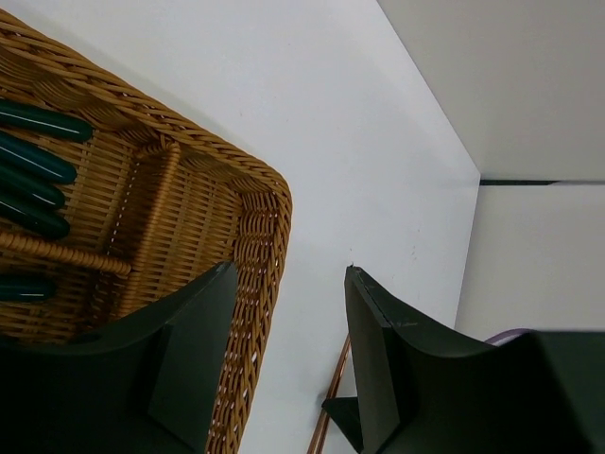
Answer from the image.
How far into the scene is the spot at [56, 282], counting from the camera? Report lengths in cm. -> 24.2 centimeters
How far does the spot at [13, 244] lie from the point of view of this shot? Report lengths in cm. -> 18.3 centimeters
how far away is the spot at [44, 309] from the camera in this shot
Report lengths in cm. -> 24.0 centimeters
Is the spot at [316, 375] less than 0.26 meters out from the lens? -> Nope
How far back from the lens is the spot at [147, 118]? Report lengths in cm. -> 23.0 centimeters
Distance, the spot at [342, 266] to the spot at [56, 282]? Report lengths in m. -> 0.339 meters
